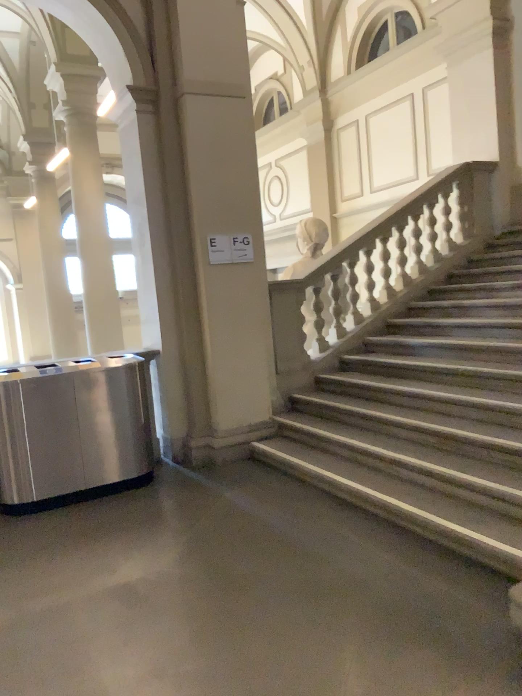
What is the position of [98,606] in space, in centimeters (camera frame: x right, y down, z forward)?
(-79, 125, 281)

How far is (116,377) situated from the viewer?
4445mm

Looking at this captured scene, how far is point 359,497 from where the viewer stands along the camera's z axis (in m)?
3.70

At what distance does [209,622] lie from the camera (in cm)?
258

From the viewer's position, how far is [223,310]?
4.96m

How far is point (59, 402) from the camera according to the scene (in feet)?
13.9

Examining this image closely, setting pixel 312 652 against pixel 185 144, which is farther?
pixel 185 144

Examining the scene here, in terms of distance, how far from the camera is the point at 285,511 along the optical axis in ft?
12.5

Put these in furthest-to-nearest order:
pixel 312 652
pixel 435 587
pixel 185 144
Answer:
pixel 185 144 > pixel 435 587 > pixel 312 652

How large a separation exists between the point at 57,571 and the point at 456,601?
2103 mm

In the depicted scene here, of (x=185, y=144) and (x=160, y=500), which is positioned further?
(x=185, y=144)

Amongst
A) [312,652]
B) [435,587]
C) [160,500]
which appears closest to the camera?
[312,652]

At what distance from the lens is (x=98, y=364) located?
440 cm

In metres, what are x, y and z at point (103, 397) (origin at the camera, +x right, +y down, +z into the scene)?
(-1.20, 0.38, 4.40)

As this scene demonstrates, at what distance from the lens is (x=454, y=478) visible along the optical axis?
135 inches

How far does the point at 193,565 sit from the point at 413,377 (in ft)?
8.31

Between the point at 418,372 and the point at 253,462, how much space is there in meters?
1.60

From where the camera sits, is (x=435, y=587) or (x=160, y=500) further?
(x=160, y=500)

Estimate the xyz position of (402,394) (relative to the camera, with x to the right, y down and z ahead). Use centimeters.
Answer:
(112, 39, 467)

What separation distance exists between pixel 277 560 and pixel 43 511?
1948mm

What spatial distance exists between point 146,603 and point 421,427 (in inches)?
88.2

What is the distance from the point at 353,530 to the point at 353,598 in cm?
76

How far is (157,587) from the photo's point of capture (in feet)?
9.64
